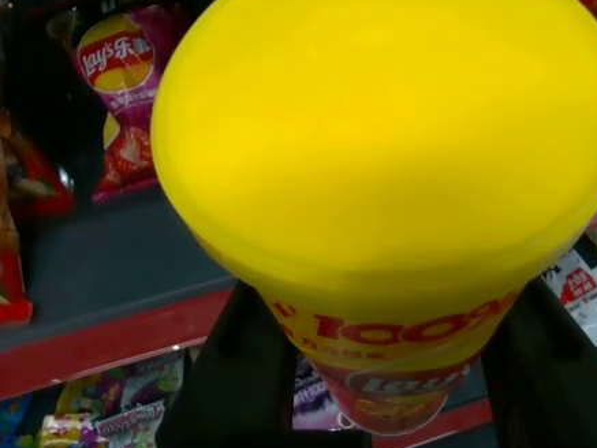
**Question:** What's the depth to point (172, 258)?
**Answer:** Somewhere near 41.2 cm.

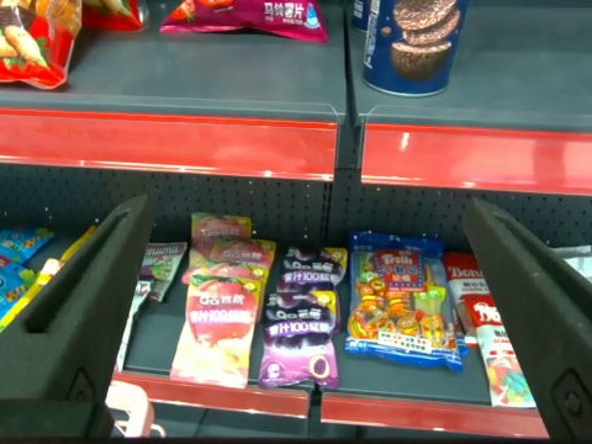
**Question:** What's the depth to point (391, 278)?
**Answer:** Somewhere near 65.5 cm.

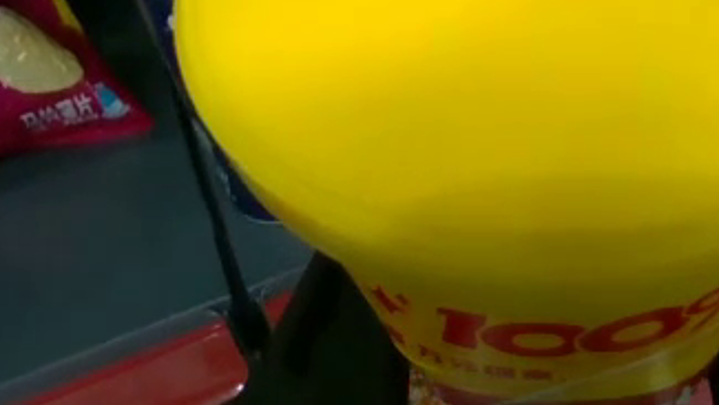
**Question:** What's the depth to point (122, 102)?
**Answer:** Somewhere near 46.2 cm.

